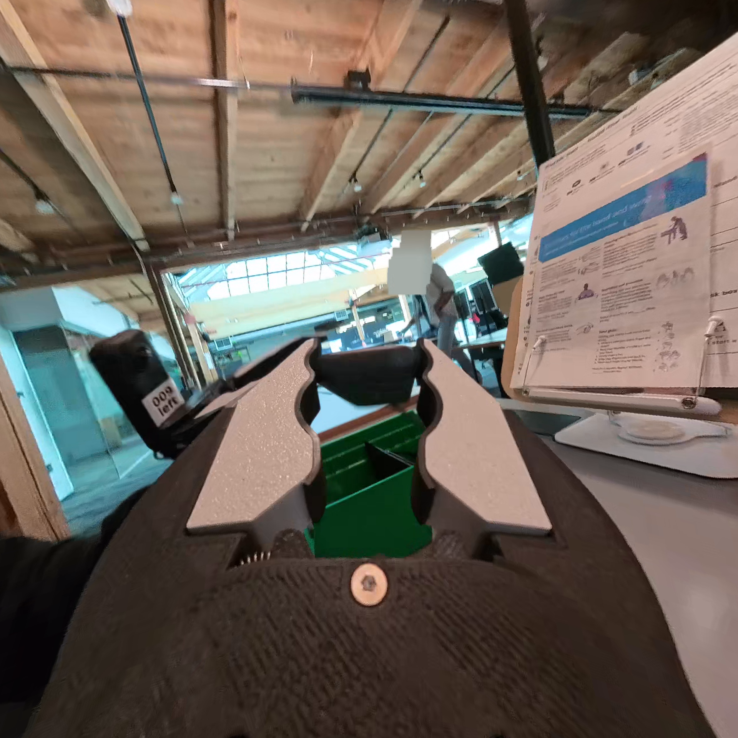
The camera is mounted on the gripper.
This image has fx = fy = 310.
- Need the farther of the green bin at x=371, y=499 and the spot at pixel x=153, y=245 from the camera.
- Looks like the spot at pixel x=153, y=245.
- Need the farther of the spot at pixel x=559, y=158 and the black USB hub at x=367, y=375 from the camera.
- Looks like the spot at pixel x=559, y=158.
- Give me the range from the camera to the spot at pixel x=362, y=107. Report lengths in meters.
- It's roughly 3.036 m from the lens.
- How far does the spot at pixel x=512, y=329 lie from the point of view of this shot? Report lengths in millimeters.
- The spot at pixel x=512, y=329 sits about 558 mm away.
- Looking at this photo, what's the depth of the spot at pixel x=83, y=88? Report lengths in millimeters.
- Roughly 2427 mm.
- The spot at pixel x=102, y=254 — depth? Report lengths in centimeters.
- 449.6 cm.
